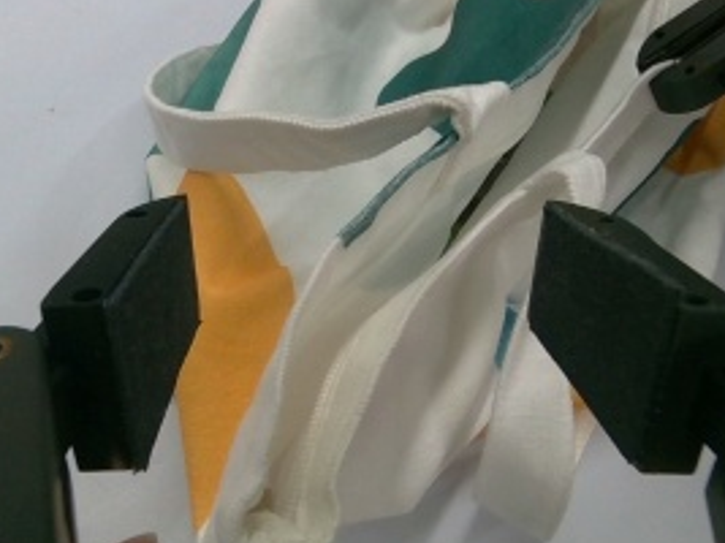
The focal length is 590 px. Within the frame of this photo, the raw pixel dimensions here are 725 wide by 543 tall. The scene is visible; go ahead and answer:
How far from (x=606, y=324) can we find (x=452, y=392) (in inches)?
3.51

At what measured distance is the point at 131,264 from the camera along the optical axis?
82mm

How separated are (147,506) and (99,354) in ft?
0.505

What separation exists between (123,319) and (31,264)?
0.663ft

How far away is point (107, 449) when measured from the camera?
3.10 inches

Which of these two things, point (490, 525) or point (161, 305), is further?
point (490, 525)

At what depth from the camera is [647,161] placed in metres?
0.247

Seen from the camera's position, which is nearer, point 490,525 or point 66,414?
point 66,414

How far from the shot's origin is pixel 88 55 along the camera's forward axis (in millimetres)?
313

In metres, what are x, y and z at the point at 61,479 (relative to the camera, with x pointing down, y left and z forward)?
(0.020, 0.030, 0.057)

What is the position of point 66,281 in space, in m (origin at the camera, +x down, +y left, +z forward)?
(0.001, 0.040, 0.077)

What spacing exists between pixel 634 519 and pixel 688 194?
14.0cm

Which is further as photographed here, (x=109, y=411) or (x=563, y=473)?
(x=563, y=473)

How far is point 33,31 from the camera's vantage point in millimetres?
318

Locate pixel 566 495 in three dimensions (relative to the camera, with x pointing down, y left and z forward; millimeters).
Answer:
(65, -59, 176)

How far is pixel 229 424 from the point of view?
0.592ft

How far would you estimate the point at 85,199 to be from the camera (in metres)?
0.265

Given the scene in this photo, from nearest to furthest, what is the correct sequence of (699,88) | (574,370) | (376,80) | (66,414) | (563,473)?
(66,414) → (574,370) → (563,473) → (699,88) → (376,80)

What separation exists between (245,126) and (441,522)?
6.07 inches

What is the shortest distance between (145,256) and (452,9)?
28.4 cm

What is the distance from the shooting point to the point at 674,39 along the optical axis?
20.1cm

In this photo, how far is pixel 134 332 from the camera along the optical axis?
0.080 metres

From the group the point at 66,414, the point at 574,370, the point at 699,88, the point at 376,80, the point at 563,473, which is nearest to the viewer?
the point at 66,414
